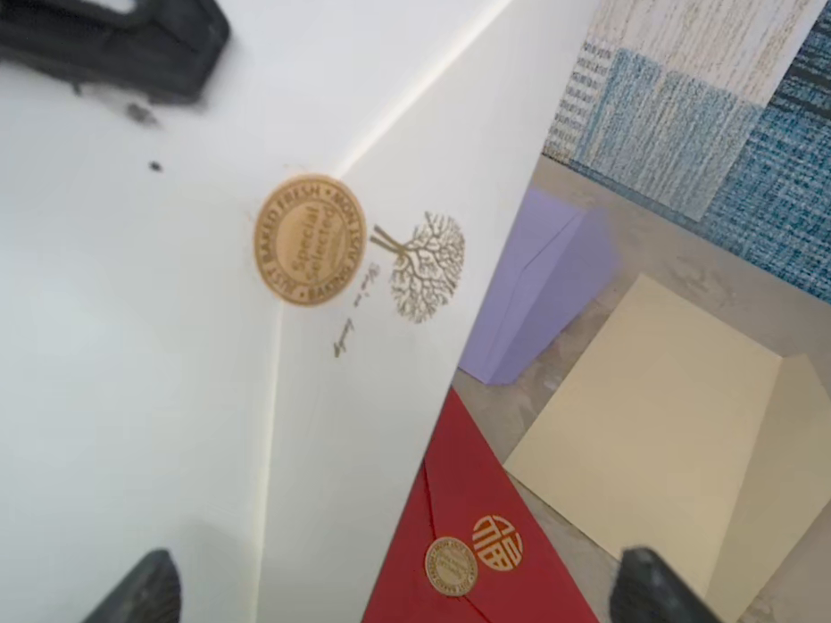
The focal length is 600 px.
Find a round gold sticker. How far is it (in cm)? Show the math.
Position in the image: (311, 254)
Endpoints: (253, 240), (367, 240)
Apparent span = 367 - 253 = 114 px
True span: about 2.6 cm
Depth = focal length * true span / apparent span = 600 * 2.6 / 114 = 13.7 cm
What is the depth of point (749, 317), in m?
0.469
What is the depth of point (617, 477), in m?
0.342
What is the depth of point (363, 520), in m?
0.139
